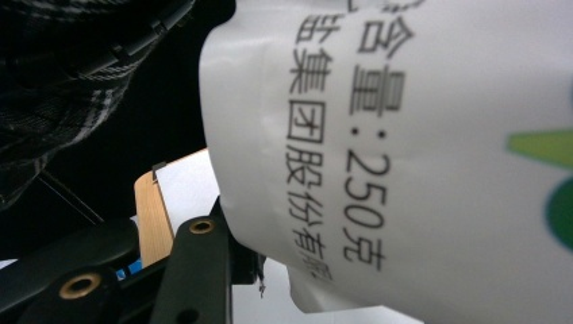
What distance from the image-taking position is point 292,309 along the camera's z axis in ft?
0.611

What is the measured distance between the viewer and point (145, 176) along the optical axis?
0.425 metres

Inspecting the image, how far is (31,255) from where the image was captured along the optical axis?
1.170ft

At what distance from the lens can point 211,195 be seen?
1.060 feet

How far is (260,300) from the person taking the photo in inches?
7.75

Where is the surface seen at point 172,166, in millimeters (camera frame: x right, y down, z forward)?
(-153, 7, 396)

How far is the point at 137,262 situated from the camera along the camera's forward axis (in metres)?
0.347

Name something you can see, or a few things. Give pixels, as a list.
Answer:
- bag [406,135]

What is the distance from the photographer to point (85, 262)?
0.334 m

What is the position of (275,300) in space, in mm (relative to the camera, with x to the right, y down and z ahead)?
(-7, 92, 194)

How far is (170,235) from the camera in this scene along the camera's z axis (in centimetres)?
30.4
